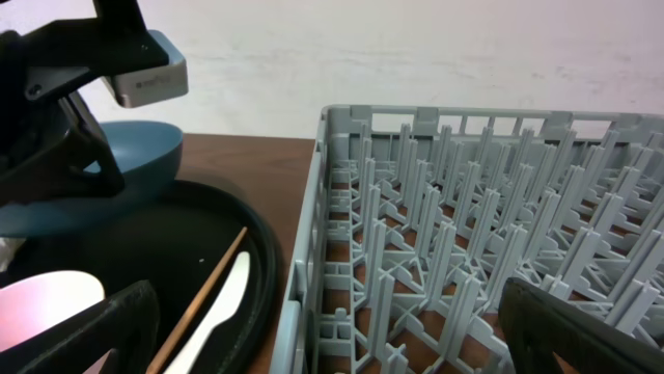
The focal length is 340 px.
- The dark blue plate at (143, 140): left or right of the hand? Tell me briefly.
- From what I can see, left.
- what's the forward distance to the dark blue plate at (143, 140) from the fingertips along the tool axis
I need it in millimetres. Tell me briefly.
- 287 millimetres ahead.
